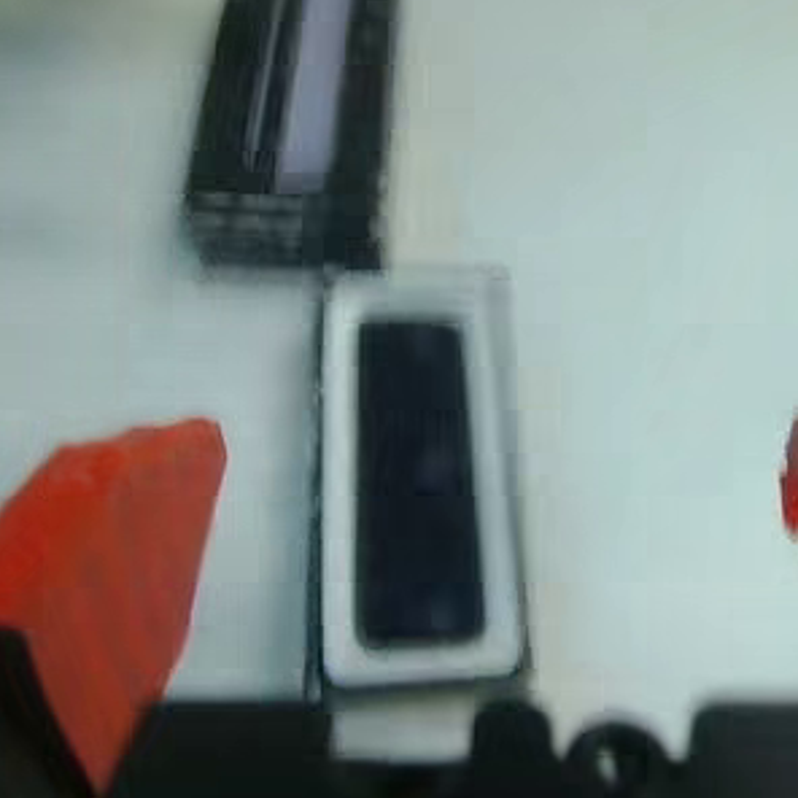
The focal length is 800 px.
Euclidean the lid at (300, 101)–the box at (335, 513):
4.8 in
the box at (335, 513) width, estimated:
1.8 in
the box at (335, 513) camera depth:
7.1 in
